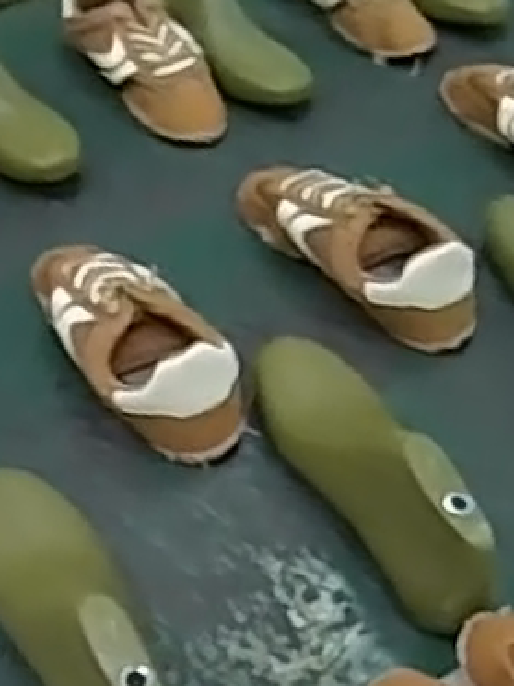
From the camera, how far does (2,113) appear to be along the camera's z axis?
3.450 feet

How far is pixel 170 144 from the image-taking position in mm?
1121

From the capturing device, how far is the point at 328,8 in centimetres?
127.0

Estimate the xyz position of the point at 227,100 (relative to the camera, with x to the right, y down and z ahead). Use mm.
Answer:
(-28, -222, 1173)

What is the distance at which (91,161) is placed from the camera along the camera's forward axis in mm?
1091

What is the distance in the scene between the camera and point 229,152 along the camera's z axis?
1.119m

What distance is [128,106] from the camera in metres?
1.150

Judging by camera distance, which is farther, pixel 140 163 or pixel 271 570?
pixel 140 163

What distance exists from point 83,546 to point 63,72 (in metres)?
0.621

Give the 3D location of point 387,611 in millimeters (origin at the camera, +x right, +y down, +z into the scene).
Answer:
(79, 162, 757)

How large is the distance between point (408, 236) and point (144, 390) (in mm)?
243

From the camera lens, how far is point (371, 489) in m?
0.747

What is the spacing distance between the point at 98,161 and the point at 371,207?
0.273m

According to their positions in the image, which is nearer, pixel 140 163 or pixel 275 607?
pixel 275 607

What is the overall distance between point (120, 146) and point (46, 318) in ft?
0.860

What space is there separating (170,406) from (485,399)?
0.793ft

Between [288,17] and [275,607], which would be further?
[288,17]

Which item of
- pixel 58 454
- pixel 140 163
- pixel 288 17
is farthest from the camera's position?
pixel 288 17

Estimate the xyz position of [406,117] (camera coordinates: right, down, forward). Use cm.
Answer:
(13.4, -20.4, 117.0)

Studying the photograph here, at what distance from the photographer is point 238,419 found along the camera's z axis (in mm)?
837

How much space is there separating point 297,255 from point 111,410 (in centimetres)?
23.1

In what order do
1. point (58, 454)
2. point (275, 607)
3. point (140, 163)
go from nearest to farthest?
1. point (275, 607)
2. point (58, 454)
3. point (140, 163)

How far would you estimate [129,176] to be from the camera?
3.550 feet
